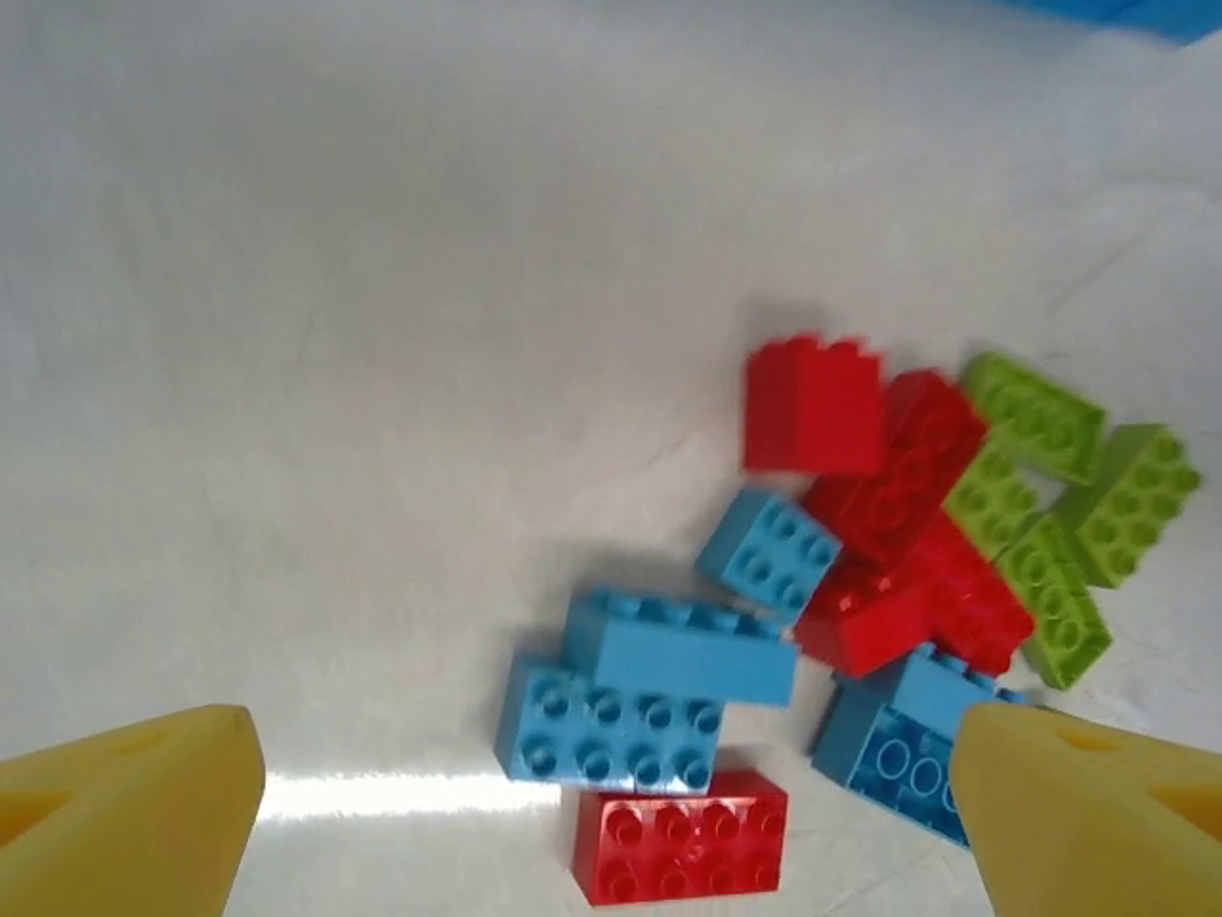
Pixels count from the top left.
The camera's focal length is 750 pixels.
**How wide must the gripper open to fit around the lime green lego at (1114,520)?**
3 cm

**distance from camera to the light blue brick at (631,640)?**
20 cm

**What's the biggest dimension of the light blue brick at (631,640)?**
7 cm

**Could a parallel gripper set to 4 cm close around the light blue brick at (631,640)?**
yes

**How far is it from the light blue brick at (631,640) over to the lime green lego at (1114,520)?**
21 cm

